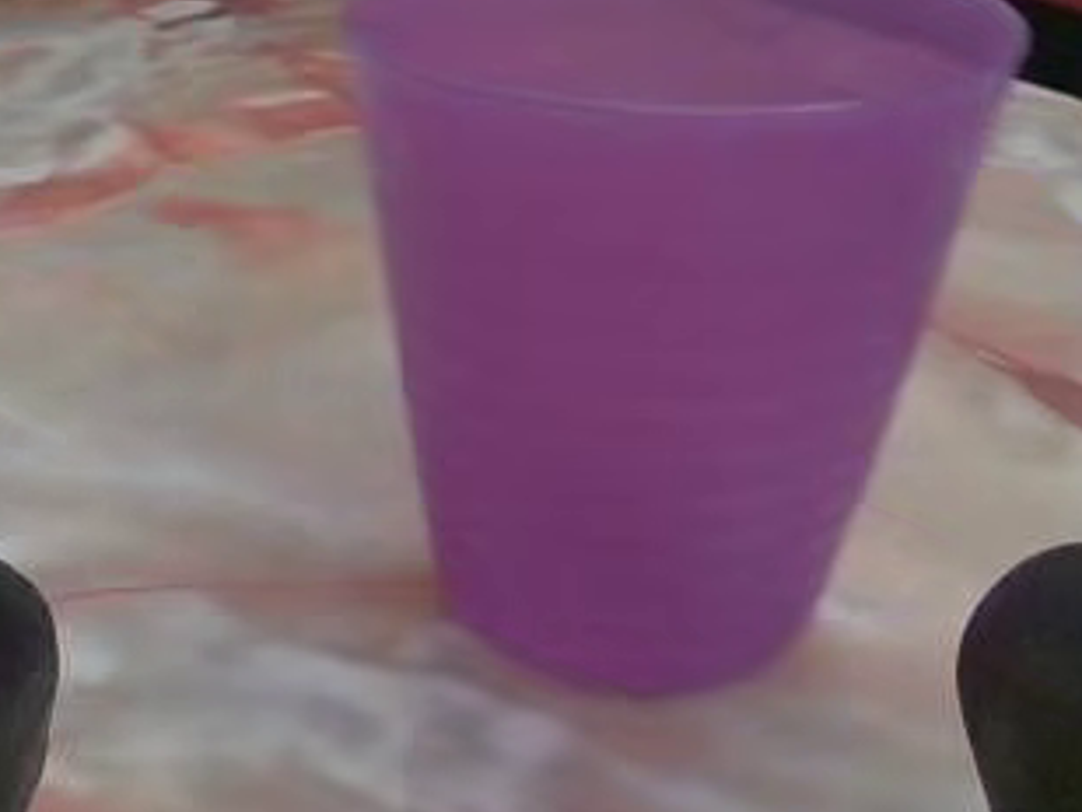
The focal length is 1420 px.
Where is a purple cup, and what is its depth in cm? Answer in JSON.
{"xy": [681, 299], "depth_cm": 14.3}
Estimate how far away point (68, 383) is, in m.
0.260
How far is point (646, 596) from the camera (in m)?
0.172
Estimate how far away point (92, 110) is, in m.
0.391
